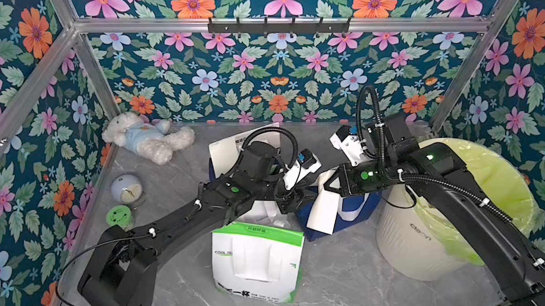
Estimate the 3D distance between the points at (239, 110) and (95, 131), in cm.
49.8
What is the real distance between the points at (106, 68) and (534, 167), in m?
1.258
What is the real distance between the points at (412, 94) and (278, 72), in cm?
48.5
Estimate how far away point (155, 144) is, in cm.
102.4
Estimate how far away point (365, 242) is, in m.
0.937
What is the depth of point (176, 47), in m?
1.022
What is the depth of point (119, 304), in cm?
44.6
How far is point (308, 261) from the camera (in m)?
0.905
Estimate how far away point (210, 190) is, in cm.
61.3
